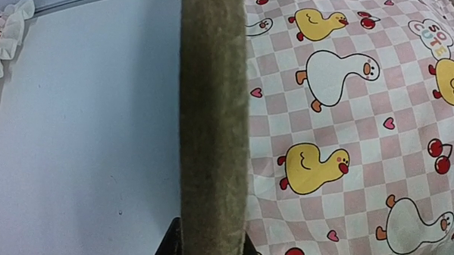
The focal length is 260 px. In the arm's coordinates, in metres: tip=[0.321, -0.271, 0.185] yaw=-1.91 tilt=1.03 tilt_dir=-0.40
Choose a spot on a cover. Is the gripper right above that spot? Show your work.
Cover: pixel (337, 91)
Spot straight below the gripper: (207, 229)
Offset right in the picture ≈ 0.099 m
Offset up in the picture ≈ 0.092 m
Picture right, in the arm's axes = (cos(yaw), sin(yaw)) = (cos(-1.91), sin(-1.91)) = (-0.333, -0.943)
Picture up, in the arm's axes = (-sin(yaw), cos(yaw)) = (0.943, -0.333)
Move = offset right × picture right + offset up × picture up = 0.099 × (-0.333, -0.943) + 0.092 × (0.943, -0.333) = (0.054, -0.124) m
New position = tip + move = (0.321, -0.271) + (0.054, -0.124) = (0.375, -0.395) m
Length of the move = √(0.054² + (-0.124)²) = 0.135 m
Lined up (within 0.02 m)? 0.135 ≥ 0.02, so no
